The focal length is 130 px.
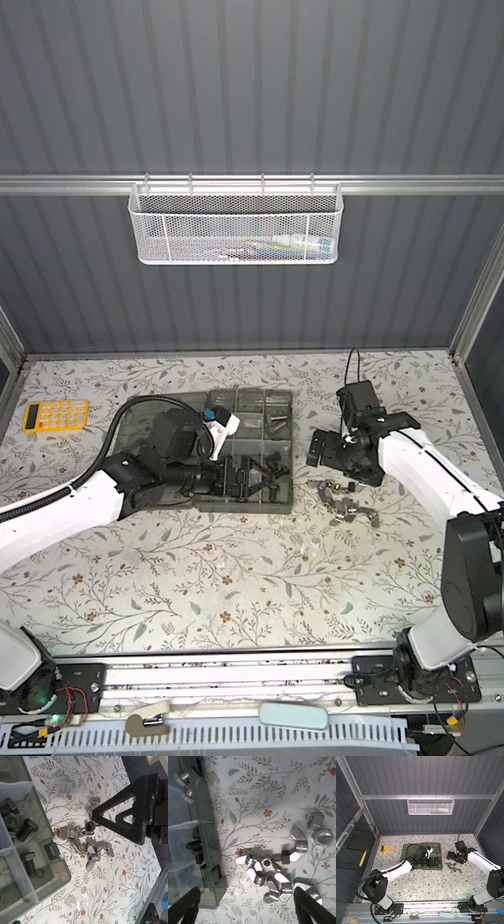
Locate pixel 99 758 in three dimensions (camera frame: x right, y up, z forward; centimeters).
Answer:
(4.9, 23.4, 43.7)

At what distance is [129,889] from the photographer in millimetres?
393

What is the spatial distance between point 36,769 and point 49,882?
20.7cm

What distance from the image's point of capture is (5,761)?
24.2 cm

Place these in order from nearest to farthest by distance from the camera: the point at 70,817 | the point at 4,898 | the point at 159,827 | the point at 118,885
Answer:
1. the point at 159,827
2. the point at 4,898
3. the point at 70,817
4. the point at 118,885

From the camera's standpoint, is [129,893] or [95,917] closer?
[95,917]

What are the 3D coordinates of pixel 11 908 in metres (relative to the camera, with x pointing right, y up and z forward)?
(-0.105, -0.094, 0.192)

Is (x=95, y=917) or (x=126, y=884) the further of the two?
(x=126, y=884)

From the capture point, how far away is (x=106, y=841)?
1.219 feet

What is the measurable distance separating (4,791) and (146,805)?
184 millimetres

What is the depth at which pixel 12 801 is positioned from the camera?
20.6cm

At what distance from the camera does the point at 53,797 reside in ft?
0.96

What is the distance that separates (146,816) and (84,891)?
20.4cm

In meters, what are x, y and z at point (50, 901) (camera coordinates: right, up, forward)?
(-0.059, -0.103, 0.234)

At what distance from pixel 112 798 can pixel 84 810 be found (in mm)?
175

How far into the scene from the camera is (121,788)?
492mm

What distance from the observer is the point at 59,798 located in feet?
0.99

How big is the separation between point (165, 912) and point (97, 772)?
1.810 feet

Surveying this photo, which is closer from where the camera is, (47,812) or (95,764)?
(47,812)

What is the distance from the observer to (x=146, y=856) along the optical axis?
0.51 meters

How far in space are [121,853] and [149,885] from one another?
0.18m

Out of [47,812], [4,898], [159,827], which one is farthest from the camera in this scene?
[47,812]

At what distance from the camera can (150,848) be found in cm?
54.7
